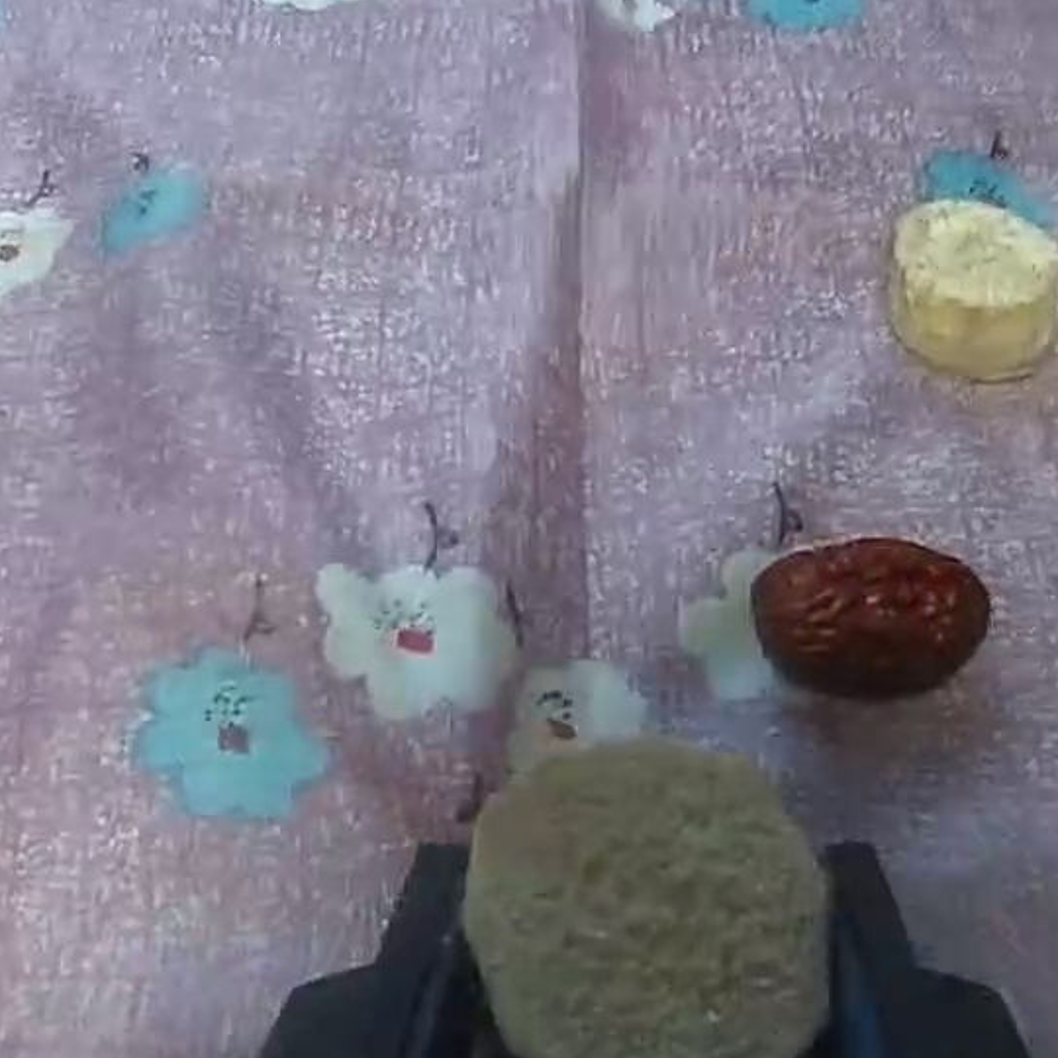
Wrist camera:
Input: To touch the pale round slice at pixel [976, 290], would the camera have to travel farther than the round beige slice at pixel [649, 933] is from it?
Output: Yes
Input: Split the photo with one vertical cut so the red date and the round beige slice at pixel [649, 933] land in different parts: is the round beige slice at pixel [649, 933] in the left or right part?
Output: Left
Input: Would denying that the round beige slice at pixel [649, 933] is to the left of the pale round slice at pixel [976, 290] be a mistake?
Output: Yes
